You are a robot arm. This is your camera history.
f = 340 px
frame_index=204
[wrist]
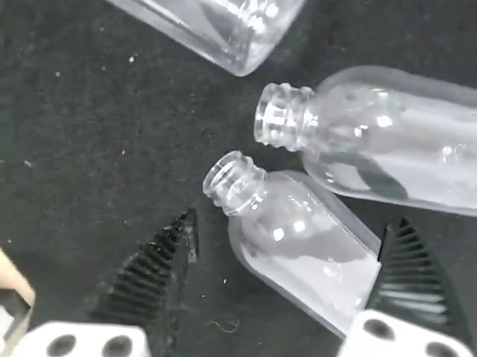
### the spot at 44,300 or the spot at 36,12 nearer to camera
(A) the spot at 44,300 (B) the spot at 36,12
B

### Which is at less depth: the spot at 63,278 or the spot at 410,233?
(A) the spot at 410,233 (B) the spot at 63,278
A

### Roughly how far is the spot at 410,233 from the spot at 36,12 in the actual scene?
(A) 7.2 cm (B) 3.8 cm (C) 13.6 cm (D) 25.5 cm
C

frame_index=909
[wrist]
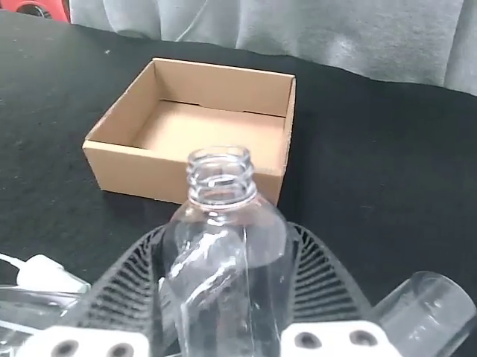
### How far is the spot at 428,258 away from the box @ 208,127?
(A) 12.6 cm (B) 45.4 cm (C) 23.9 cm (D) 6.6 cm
C

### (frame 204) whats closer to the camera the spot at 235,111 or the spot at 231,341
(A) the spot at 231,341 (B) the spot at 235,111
B

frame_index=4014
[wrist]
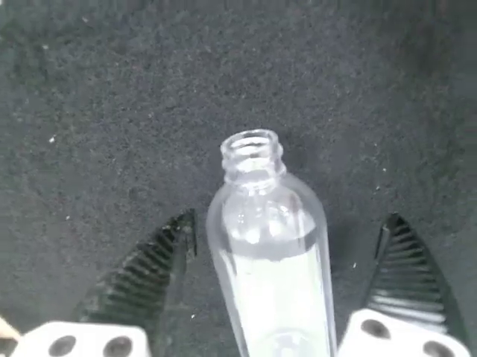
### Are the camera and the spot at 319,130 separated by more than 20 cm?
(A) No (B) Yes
A

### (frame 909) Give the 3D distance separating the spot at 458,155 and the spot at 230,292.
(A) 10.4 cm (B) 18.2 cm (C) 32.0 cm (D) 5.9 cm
C

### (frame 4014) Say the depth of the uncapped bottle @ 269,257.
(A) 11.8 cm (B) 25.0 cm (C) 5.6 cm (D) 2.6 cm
A

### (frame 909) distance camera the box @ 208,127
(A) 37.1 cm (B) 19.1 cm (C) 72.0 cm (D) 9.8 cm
A

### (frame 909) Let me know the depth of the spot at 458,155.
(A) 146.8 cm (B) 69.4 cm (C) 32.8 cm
C

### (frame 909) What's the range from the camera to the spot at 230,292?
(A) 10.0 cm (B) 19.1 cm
A

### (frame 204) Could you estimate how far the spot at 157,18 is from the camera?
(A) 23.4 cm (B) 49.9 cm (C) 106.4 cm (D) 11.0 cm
D

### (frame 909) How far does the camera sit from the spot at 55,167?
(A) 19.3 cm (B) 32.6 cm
B

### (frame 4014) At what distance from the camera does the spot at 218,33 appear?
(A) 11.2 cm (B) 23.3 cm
A

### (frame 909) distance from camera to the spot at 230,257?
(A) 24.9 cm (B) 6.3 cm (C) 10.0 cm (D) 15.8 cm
C

